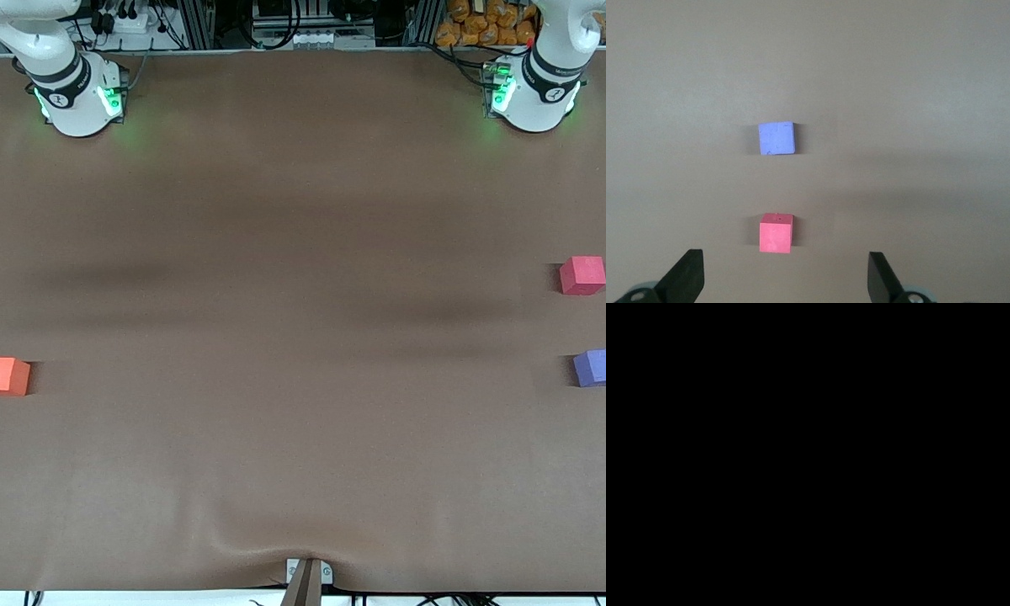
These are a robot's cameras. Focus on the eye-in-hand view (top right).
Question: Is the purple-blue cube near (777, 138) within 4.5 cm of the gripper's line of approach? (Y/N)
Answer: N

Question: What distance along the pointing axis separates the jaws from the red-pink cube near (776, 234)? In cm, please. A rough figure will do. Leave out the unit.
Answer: 37

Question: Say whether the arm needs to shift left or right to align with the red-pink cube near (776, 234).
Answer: left

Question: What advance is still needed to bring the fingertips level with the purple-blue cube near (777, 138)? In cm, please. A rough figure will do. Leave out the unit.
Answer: 36

